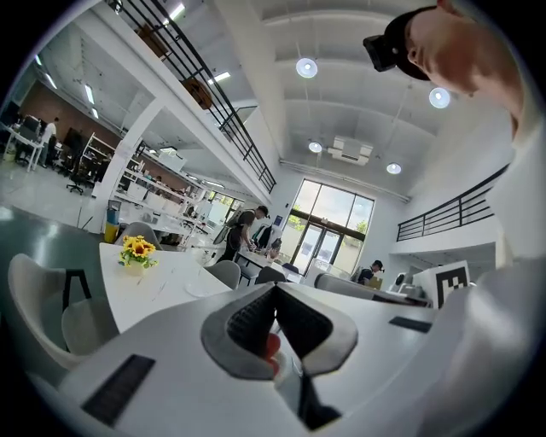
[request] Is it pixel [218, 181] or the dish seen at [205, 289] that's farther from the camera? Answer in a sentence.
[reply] Pixel [218, 181], it's more distant.
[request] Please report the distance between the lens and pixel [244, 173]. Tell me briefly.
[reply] About 388 centimeters.
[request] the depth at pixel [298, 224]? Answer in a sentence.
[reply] It's about 583 centimeters away.
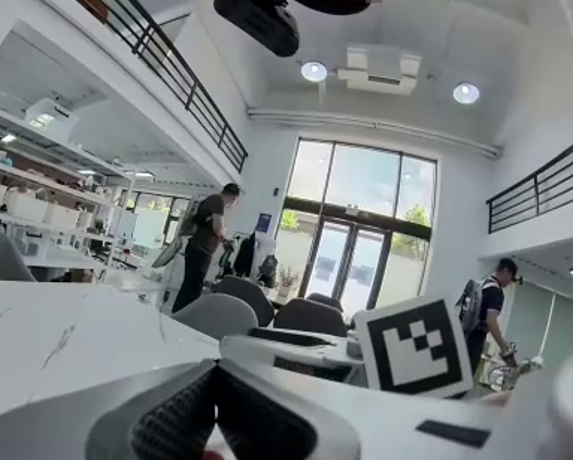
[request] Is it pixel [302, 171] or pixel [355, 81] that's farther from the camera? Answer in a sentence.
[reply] Pixel [302, 171], it's more distant.
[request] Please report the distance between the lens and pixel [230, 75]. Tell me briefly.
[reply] About 461 centimeters.
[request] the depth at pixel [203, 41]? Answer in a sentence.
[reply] It's about 351 centimeters away.
